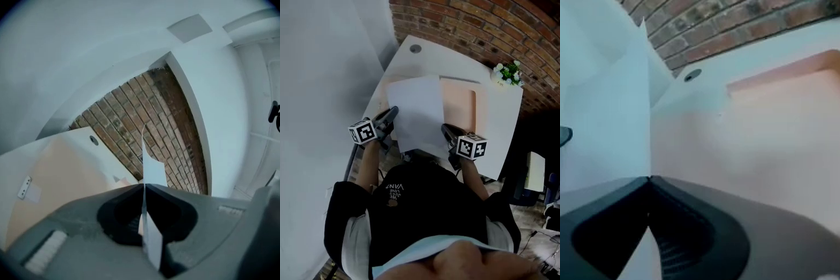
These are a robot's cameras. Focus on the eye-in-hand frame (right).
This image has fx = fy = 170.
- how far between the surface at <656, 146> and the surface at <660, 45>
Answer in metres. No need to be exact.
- Close to 0.44 m.
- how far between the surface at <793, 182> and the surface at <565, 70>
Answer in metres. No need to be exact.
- Close to 0.75 m.
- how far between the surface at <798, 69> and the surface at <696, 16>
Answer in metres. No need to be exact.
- Close to 0.36 m.
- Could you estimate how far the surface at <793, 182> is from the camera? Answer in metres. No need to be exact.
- Somewhere near 0.20 m.
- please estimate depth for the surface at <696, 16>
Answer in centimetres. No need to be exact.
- Maybe 45 cm.
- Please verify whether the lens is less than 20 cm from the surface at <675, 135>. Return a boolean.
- False
